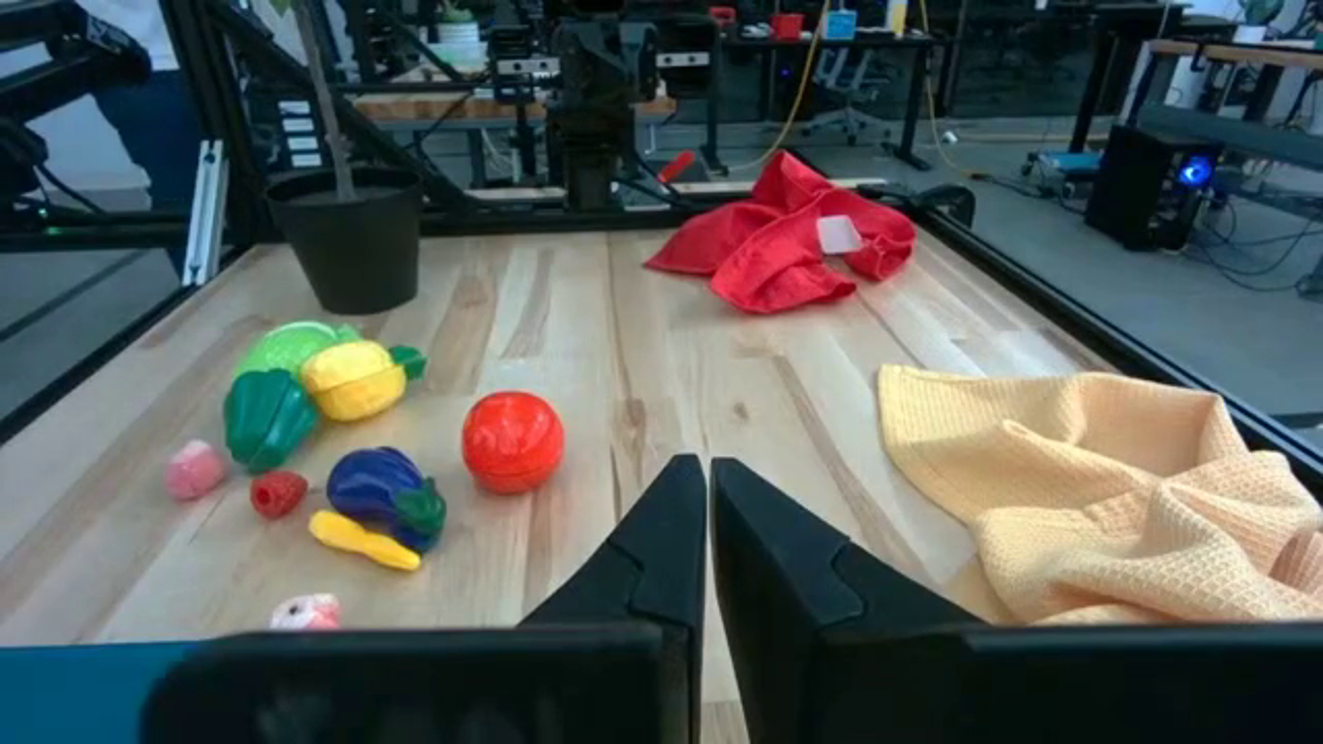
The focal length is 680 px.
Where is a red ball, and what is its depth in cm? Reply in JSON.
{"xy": [511, 422], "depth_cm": 35.3}
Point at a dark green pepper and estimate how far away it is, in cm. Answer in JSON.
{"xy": [269, 401], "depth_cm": 36.9}
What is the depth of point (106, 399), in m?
0.444
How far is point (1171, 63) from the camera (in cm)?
331.2
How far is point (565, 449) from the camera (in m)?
0.395
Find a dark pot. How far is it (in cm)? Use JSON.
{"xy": [352, 238], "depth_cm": 51.5}
